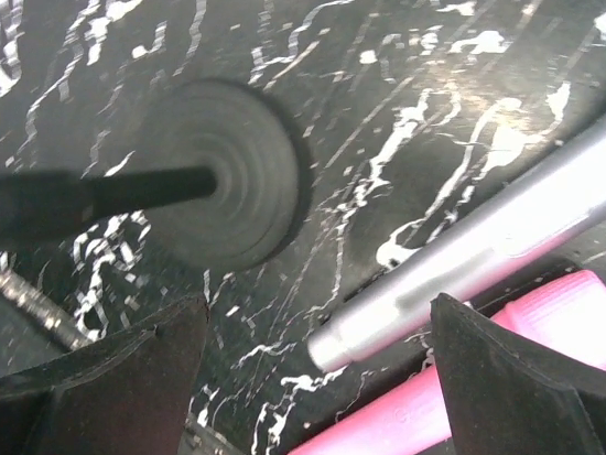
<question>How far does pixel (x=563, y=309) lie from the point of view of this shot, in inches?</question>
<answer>6.8in.</answer>
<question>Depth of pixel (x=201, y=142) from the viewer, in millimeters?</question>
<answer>Pixel (x=201, y=142) sits about 243mm away.</answer>
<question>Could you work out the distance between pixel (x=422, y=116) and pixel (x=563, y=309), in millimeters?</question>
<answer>Around 109mm, point to point.</answer>
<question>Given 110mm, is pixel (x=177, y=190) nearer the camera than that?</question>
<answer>no</answer>
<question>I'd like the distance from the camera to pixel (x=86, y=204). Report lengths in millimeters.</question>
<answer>Pixel (x=86, y=204) sits about 149mm away.</answer>
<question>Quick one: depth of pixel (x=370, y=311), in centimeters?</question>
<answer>Its depth is about 20.7cm.</answer>
